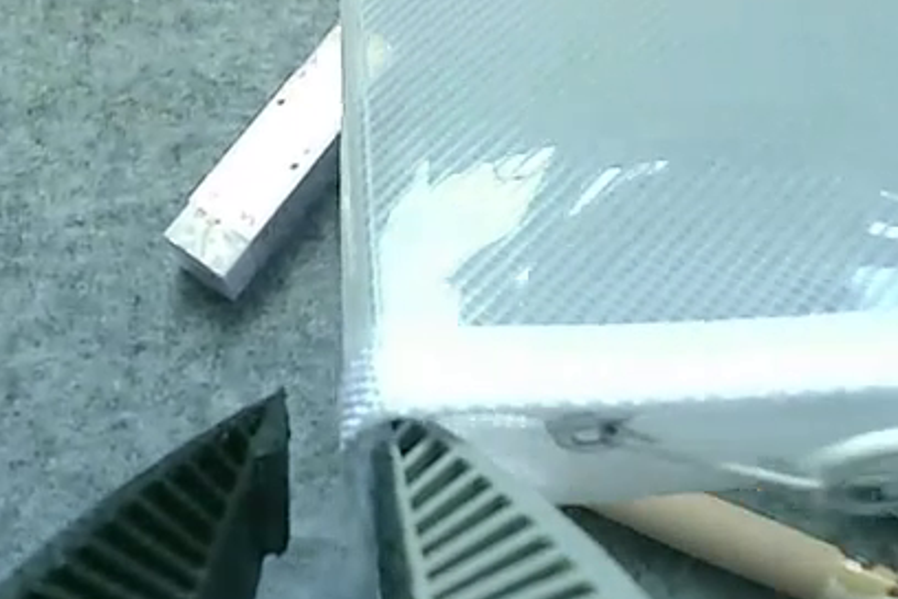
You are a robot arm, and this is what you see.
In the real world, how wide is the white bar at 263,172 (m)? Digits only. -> 0.020
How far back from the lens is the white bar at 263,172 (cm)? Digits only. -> 19.4
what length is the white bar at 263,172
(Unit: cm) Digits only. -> 4.6
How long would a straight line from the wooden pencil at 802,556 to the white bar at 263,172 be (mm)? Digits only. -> 116
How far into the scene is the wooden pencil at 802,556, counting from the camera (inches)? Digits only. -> 6.4
